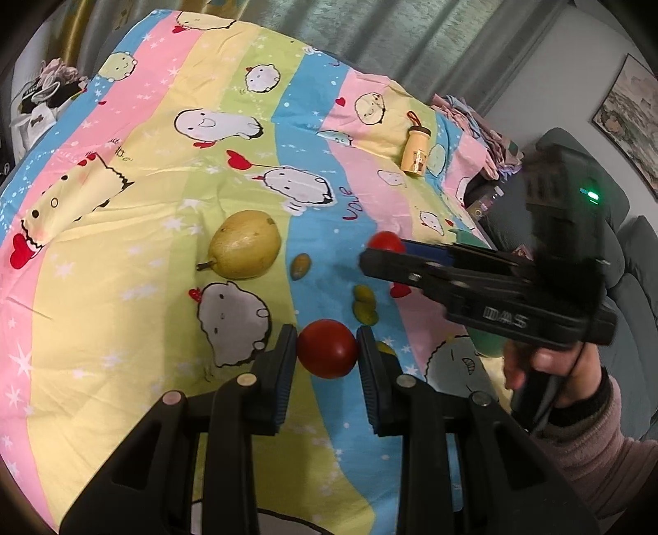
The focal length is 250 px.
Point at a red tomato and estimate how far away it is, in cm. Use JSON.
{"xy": [327, 350], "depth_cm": 10.6}
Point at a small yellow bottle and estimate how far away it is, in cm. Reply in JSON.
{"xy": [416, 149], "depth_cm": 59.0}
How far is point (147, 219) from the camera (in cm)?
17.2
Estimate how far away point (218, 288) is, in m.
0.186
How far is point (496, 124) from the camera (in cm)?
110.8
